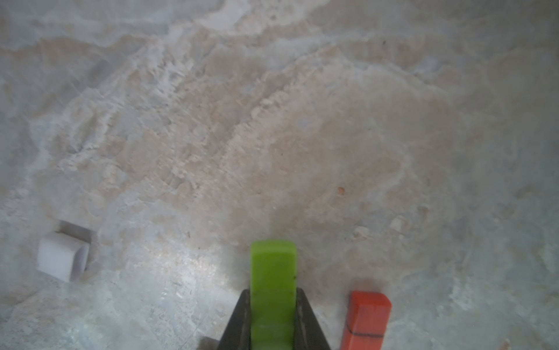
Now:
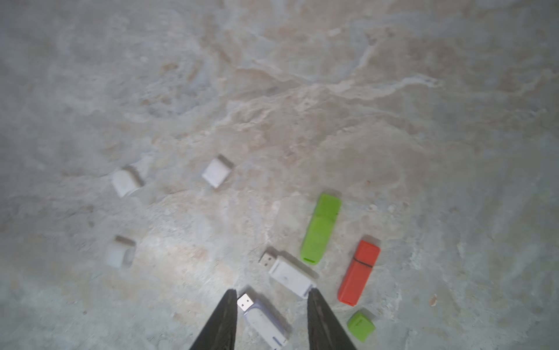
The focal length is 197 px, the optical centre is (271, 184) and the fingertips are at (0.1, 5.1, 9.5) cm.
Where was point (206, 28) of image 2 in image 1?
out of view
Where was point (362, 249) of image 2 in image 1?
[359, 315]
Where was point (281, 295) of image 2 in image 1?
out of view
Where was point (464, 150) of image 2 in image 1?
[532, 62]
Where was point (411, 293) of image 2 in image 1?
[463, 347]
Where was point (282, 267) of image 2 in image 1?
out of view
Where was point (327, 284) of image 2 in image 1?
out of view
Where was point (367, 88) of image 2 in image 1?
out of view
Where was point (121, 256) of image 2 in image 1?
out of view
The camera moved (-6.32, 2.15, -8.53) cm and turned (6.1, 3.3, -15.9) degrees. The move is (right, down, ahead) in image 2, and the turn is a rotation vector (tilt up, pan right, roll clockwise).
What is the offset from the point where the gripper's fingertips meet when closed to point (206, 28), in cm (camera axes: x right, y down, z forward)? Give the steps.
In image 1: out of view, so can't triangulate
Depth ≈ 16.2 cm
Right of the camera ≈ -5.3 cm
Down from the camera ≈ -12.1 cm
Offset = (right, down, depth) - fingertips = (-5.3, -12.1, 16.2) - (0.1, 5.1, 9.5) = (-5.4, -17.2, 6.7) cm
Between the fingers? no
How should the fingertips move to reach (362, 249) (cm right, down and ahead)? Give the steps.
In image 1: (359, 315)
Lens distortion: small
Without the rotation = (359, 315) rotated by (-6.1, -3.3, 15.9) degrees = (308, 364)
Disparity in y = 364 - 249 = 115 px
Pixels from centre = 364 - 184 = 180 px
Depth = (focal length * move down - pixels from centre * move ahead) / disparity = (197 * 2.15 - 180 * (-8.53)) / 115 = (423.55 - (-1535.4)) / 115 = 1958.95 / 115 = 17.0 cm
Right of the camera ≈ 7.9 cm
Down from the camera ≈ 5.2 cm
Offset = (right, down, depth) - fingertips = (7.9, 5.2, 17.0) - (0.1, 5.1, 9.5) = (7.8, 0.1, 7.5) cm
Between the fingers? no
